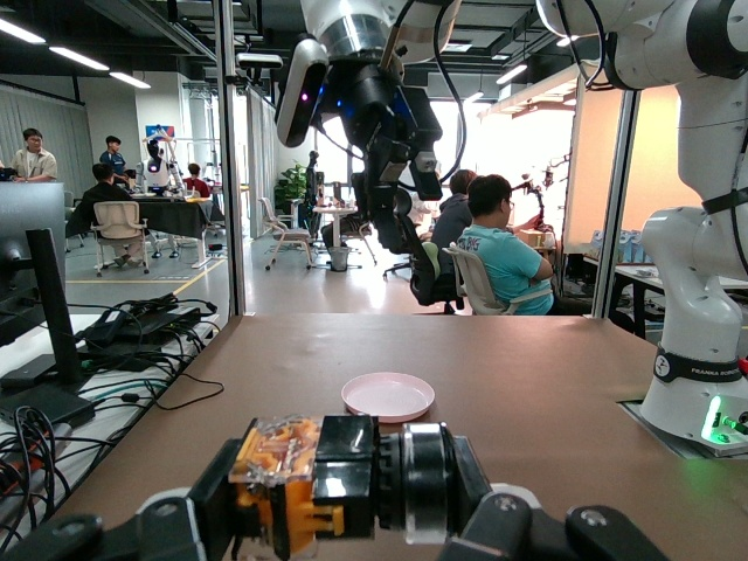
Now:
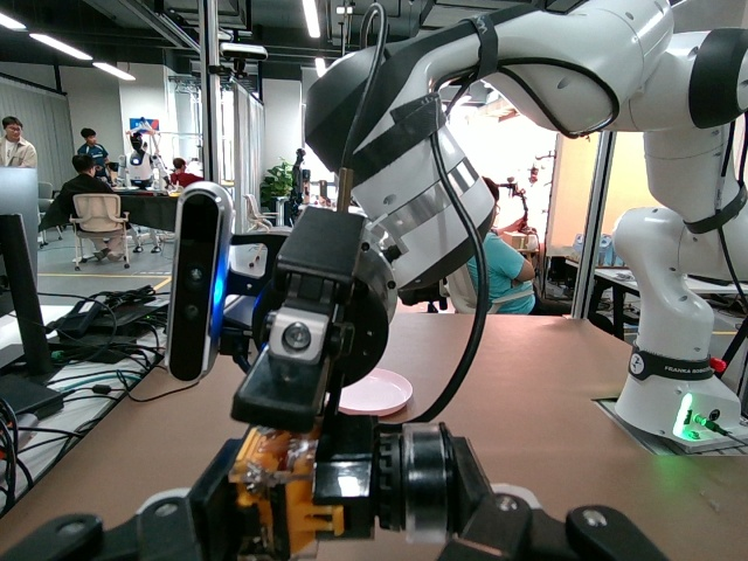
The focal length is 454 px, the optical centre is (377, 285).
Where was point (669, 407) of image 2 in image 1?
[696, 410]
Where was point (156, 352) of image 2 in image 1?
[180, 359]
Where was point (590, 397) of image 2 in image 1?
[614, 400]
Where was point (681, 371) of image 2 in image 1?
[709, 373]
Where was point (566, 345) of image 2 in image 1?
[587, 346]
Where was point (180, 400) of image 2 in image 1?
[206, 407]
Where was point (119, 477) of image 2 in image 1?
[151, 485]
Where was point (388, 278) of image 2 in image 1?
moved
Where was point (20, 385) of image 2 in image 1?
[53, 394]
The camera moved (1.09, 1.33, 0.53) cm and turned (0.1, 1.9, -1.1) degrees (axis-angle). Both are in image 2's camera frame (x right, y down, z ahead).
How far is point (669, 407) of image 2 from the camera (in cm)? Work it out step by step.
Match in image 1: (696, 410)
Lens distortion: small
Without the rotation = (696, 410) rotated by (-0.1, -1.9, 1.1) degrees = (672, 414)
Shift in y = 414 − 407 = 7 px, too small to triangulate
Estimated depth ≈ 78.4 cm
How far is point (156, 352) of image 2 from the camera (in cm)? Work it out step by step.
Match in image 1: (180, 359)
Lens distortion: small
Without the rotation = (180, 359) rotated by (-0.1, -1.9, 1.1) degrees = (160, 357)
Shift in y = 357 − 352 = 5 px, too small to triangulate
Estimated depth ≈ 107.7 cm
